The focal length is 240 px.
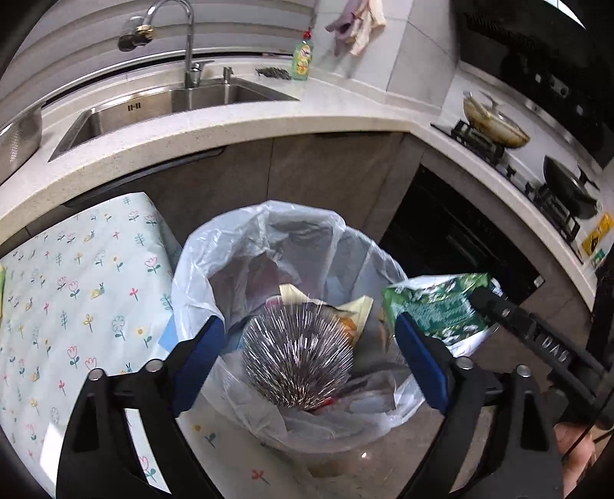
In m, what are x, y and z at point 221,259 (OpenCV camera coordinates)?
(-0.076, 0.009, 0.198)

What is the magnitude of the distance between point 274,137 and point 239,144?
0.074 metres

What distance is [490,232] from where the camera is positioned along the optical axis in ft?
1.919

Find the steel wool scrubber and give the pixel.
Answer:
(297, 349)

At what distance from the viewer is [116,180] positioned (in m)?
0.258

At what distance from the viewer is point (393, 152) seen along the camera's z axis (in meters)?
0.730

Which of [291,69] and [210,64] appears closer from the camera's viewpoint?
[210,64]

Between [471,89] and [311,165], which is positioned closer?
[311,165]

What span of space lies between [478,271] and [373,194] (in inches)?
19.19

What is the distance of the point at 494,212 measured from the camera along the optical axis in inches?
21.57

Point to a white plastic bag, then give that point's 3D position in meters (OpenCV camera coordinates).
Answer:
(215, 268), at (-0.080, 0.017, 0.194)

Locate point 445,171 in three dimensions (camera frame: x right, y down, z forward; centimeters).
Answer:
(44.0, -25.0, 63.7)

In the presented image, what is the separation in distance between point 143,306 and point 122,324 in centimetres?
2.9

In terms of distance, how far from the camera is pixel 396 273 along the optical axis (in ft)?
0.893

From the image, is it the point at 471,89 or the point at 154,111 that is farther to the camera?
the point at 471,89

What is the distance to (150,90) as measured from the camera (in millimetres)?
515

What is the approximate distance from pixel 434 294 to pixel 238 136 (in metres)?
0.366

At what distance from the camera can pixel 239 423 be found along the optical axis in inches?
5.24

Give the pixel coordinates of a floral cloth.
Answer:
[77, 291]

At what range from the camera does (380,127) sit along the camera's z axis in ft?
1.858
